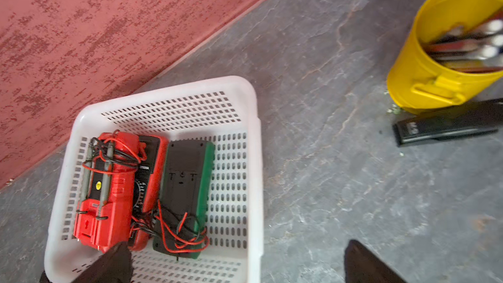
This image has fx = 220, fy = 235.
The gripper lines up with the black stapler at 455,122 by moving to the right.
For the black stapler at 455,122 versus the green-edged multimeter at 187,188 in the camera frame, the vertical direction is up.
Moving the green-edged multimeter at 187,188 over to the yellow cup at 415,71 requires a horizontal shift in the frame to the right.
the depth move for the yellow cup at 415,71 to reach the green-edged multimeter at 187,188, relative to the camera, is farther
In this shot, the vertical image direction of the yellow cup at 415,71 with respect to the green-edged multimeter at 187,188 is up.
